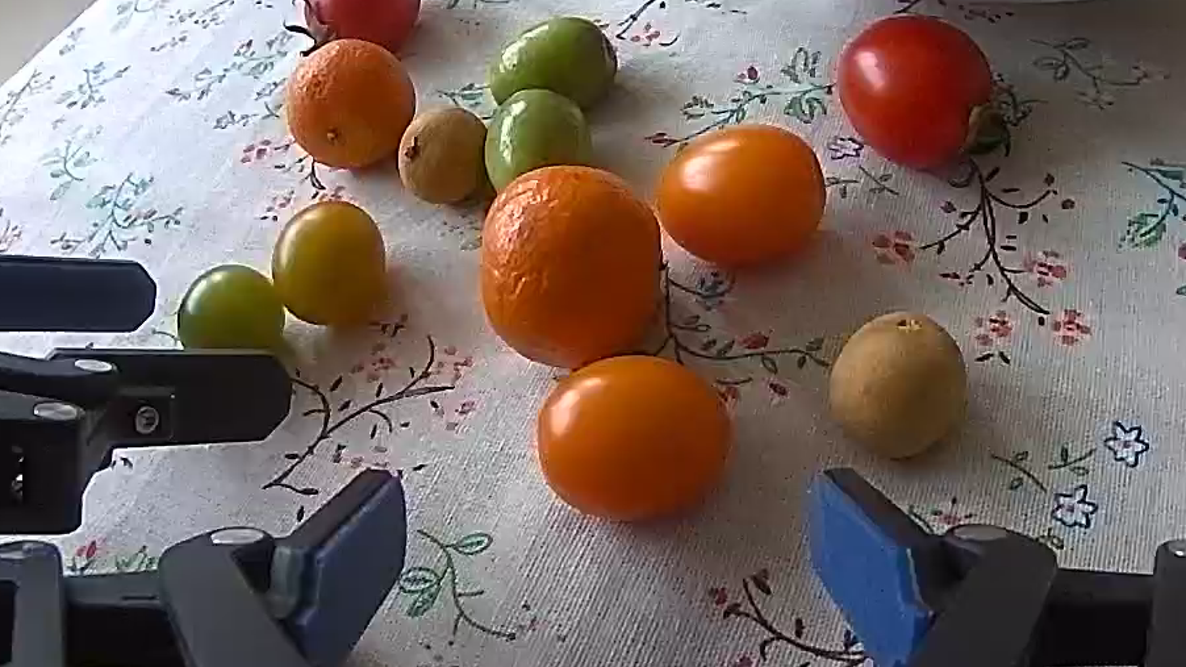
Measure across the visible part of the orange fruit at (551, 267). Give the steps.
Real size ≈ 3.5 cm
Edge pixels: (480, 267), (659, 267)
Size in the image = 659 − 480 = 179 px
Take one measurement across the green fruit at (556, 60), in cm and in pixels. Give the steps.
Real size ≈ 3.2 cm
Edge pixels: (497, 57), (615, 64)
Size in the image = √((615 − 497)² + (64 − 57)²) = 118 px
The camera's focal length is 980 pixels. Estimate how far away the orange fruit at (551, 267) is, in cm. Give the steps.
Depth = focal length × real size / size in the image = 980 × 3.5 / 179 = 19.2 cm
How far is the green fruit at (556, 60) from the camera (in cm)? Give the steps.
Depth = focal length × real size / size in the image = 980 × 3.2 / 118 = 26.6 cm
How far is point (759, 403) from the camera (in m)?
0.195
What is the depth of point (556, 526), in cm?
18.3
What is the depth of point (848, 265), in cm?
21.3
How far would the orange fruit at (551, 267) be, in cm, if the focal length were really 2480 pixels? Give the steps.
Depth = focal length × real size / size in the image = 2480 × 3.5 / 179 = 48.5 cm
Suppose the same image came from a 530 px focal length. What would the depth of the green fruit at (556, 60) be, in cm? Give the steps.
Depth = focal length × real size / size in the image = 530 × 3.2 / 118 = 14.4 cm
